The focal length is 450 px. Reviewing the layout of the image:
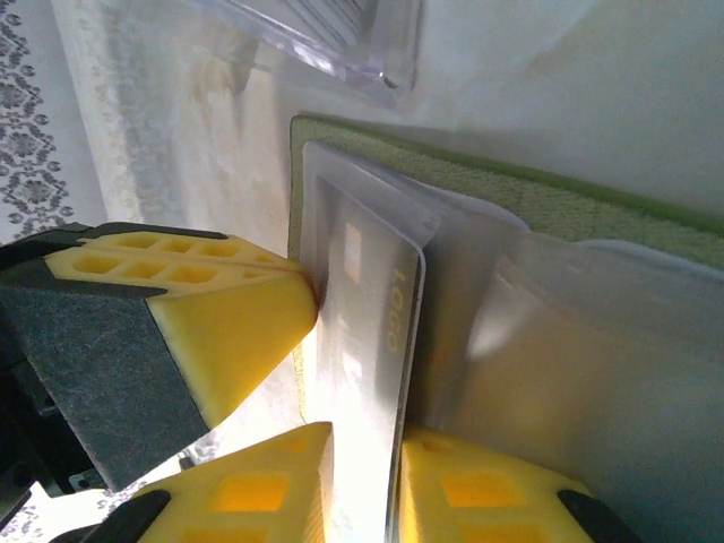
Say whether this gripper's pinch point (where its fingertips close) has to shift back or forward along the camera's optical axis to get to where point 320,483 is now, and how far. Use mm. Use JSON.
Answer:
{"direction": "back", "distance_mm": 25}

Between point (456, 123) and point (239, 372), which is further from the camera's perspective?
point (239, 372)

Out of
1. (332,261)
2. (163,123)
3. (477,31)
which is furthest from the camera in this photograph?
(163,123)

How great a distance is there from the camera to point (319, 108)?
0.109 meters

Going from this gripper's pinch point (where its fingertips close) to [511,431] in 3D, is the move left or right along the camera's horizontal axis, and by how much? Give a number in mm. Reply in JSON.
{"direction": "right", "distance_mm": 26}

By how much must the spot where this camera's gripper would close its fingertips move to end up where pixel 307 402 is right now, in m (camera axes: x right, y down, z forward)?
(-0.020, 0.009, 0.062)

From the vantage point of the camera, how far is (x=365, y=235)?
0.098 m

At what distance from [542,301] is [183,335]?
2.76 inches

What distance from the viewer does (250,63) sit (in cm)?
13.5

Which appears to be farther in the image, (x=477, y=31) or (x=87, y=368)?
(x=87, y=368)

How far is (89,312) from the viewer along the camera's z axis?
0.090 m

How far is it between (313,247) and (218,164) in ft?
0.265

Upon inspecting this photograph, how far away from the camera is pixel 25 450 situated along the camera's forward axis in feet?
0.360

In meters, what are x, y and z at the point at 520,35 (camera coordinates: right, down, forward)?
(0.023, -0.034, 0.063)

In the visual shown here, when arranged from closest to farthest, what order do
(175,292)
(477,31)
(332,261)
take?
1. (477,31)
2. (175,292)
3. (332,261)

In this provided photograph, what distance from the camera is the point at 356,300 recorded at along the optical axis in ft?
0.349

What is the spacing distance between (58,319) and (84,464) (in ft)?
0.176

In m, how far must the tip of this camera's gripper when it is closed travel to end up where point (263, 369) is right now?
0.032

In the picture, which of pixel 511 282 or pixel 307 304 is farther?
pixel 307 304

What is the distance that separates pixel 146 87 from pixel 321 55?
189 millimetres

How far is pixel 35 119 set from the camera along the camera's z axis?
565 millimetres

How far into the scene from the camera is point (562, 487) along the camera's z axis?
0.213ft

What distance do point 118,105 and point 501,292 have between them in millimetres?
352

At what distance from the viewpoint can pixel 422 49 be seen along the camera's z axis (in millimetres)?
78

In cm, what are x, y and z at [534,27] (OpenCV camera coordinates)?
(2.4, -3.4, 6.1)

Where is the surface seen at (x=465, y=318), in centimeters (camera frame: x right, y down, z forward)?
(1.9, 0.8, 8.3)

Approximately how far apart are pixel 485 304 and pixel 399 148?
1.35 inches
